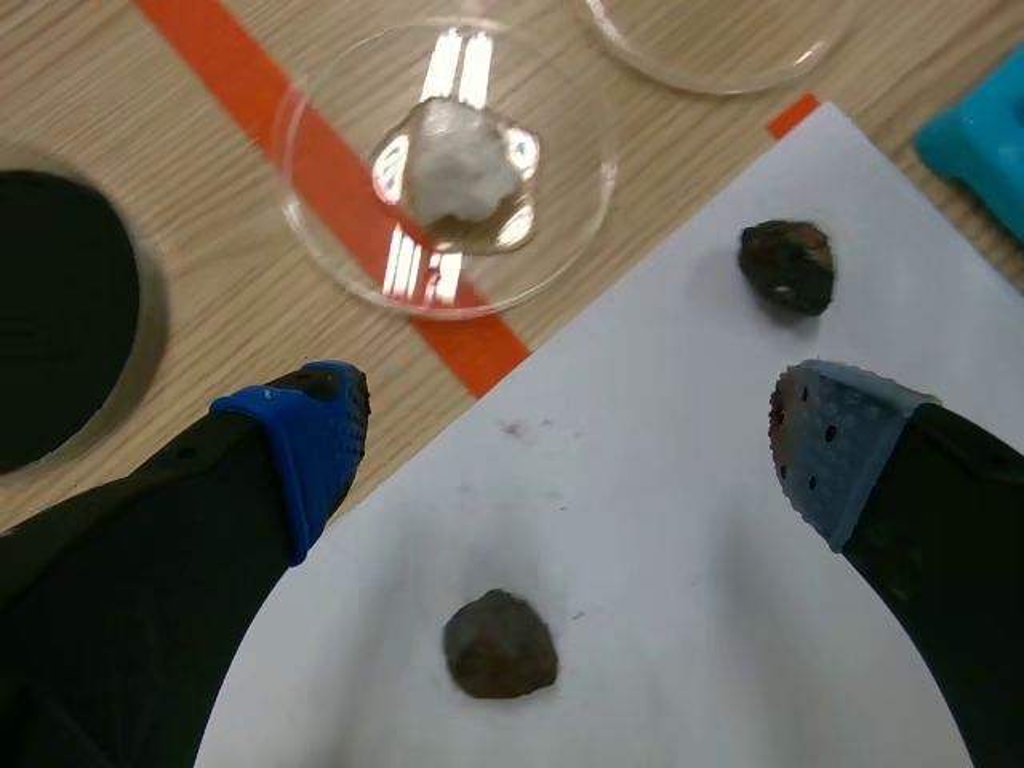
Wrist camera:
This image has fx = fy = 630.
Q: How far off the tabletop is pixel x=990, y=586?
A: 88 mm
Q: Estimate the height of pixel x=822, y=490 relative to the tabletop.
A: 62 mm
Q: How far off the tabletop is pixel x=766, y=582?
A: 0 mm
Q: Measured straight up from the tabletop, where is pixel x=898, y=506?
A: 76 mm
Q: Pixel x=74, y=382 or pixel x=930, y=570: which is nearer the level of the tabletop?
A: pixel x=74, y=382
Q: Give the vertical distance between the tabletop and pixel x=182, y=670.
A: 83 mm
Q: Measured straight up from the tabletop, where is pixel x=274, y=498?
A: 70 mm
